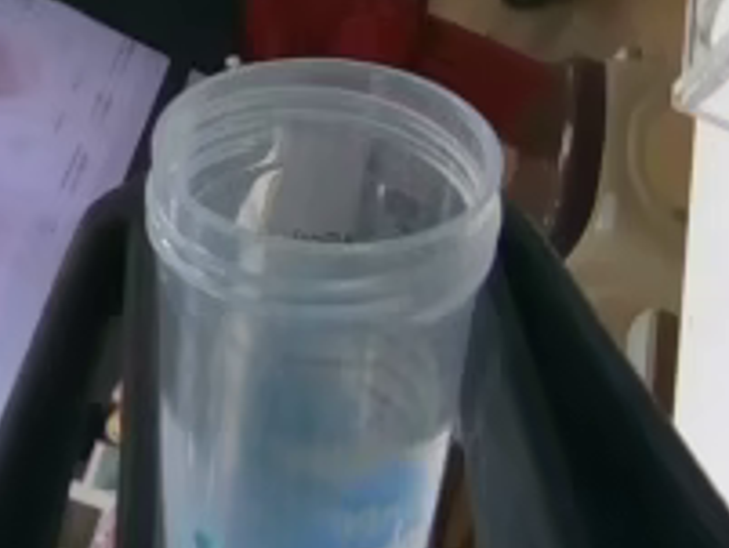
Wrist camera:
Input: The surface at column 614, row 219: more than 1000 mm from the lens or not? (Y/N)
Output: Y
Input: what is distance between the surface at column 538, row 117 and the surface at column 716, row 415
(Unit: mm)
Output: 1031 mm
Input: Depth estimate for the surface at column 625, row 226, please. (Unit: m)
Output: 1.252 m
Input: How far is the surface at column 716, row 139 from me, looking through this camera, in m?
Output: 0.468 m
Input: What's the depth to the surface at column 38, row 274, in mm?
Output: 2987 mm
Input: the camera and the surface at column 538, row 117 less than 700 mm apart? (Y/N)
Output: N
